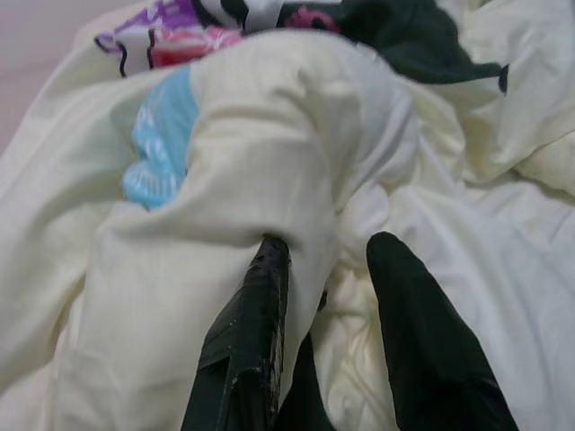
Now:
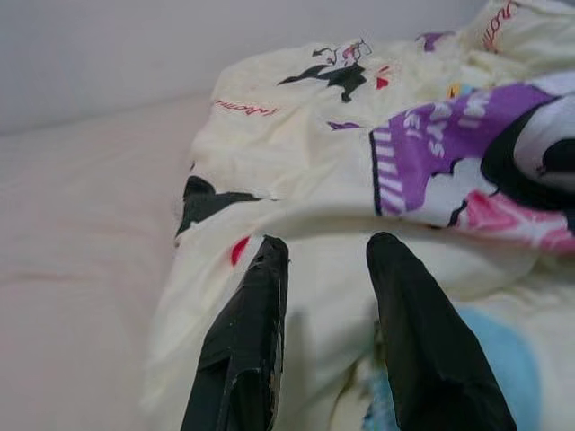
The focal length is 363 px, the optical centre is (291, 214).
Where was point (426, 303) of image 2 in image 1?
on the gripper
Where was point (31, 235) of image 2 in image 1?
out of view
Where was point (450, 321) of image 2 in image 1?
on the gripper
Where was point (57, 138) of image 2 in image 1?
out of view
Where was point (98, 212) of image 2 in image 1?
out of view
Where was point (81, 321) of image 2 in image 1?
out of view
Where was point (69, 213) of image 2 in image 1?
out of view
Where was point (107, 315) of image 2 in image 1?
out of view
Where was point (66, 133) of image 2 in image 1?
out of view
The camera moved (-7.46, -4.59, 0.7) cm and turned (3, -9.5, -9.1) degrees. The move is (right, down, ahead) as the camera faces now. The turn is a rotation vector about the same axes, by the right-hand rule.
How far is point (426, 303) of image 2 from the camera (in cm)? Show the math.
Match in image 1: it moves with the camera, so can't triangulate
Estimated depth ≈ 7.4 cm
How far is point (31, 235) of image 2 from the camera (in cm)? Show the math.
Match in image 1: out of view, so can't triangulate
Estimated depth ≈ 42.7 cm
